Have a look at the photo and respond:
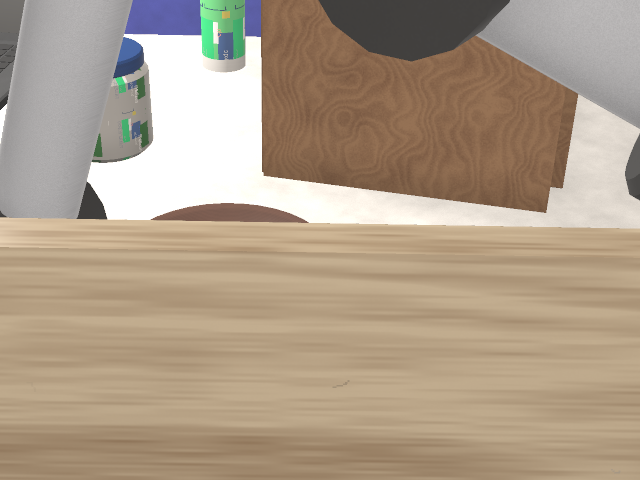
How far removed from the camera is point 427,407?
378 millimetres

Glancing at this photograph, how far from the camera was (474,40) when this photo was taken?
0.829 m

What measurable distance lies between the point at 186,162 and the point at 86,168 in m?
0.514

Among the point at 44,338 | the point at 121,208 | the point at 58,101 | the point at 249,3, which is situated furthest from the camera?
the point at 249,3

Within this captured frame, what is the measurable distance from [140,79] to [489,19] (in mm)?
737

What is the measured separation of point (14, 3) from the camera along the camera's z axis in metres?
1.195

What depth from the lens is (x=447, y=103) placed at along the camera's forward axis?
0.862 m

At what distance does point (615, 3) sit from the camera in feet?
0.741

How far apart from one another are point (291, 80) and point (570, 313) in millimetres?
567

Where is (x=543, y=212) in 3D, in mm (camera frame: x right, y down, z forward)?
(199, -24, 893)

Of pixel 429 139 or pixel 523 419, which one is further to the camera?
pixel 429 139

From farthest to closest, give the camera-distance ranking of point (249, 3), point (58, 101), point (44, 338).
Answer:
1. point (249, 3)
2. point (58, 101)
3. point (44, 338)

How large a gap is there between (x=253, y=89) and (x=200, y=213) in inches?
12.41

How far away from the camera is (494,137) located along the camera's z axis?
0.868m

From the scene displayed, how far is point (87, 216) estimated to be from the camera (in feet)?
1.586

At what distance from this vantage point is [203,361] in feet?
1.200

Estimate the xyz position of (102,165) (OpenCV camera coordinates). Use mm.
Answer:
(-206, -71, 952)

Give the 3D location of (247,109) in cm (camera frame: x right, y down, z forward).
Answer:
(-7.7, -13.9, 107.2)

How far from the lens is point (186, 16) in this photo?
4.650ft

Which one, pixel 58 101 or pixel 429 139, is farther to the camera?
pixel 429 139

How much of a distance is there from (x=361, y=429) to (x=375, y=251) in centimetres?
7.9

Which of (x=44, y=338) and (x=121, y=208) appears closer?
(x=44, y=338)

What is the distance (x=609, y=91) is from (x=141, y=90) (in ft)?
2.454
